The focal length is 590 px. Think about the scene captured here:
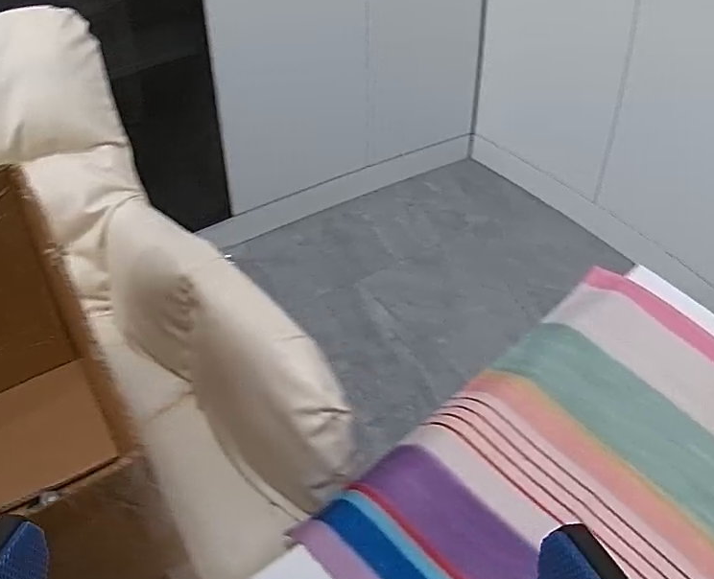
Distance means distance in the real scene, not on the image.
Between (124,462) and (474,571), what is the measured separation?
9.52 inches

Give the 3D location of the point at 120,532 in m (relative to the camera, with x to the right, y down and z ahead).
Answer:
(-0.101, 0.104, 0.224)

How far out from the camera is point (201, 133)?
3.718 ft

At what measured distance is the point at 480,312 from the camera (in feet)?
3.918

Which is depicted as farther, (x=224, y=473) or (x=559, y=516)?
(x=224, y=473)

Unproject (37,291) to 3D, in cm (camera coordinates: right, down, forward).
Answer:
(-27.0, -0.3, 45.3)

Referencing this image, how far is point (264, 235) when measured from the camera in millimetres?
1374

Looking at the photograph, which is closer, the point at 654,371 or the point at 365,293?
the point at 654,371

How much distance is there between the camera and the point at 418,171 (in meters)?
1.589

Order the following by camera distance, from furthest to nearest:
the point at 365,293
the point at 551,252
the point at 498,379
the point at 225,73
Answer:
the point at 551,252, the point at 365,293, the point at 225,73, the point at 498,379

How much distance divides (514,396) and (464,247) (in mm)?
932

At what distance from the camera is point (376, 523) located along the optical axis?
0.365 m

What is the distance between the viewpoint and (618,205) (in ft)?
4.309

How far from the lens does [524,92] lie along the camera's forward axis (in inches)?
55.67

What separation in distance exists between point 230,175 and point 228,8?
0.369 m

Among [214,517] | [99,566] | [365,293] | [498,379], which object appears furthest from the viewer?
[365,293]

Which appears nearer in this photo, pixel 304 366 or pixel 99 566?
pixel 99 566

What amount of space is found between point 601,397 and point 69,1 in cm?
95.3

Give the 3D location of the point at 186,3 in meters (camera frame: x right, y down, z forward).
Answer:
(-0.291, -0.529, 0.954)

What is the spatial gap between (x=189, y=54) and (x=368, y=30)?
42.1 cm

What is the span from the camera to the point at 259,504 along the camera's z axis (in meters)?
0.424

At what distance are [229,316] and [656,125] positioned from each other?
1107 mm

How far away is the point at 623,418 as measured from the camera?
0.434 metres
